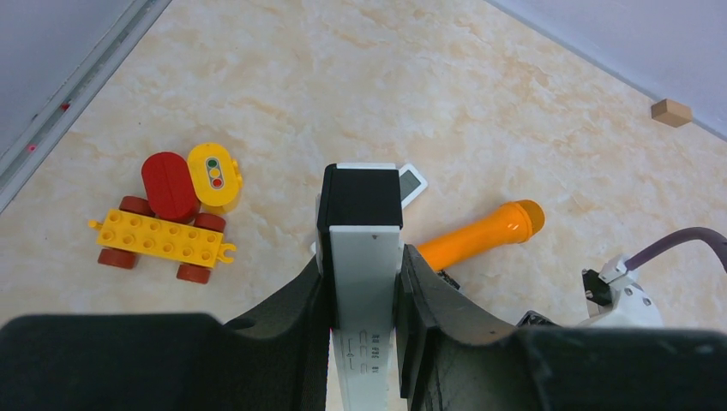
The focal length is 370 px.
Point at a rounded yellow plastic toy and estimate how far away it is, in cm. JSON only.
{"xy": [213, 166], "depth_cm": 34.4}
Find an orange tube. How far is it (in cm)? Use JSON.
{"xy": [516, 222], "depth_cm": 40.5}
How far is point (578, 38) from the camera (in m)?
0.580
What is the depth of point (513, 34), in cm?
55.1
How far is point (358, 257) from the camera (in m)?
0.103
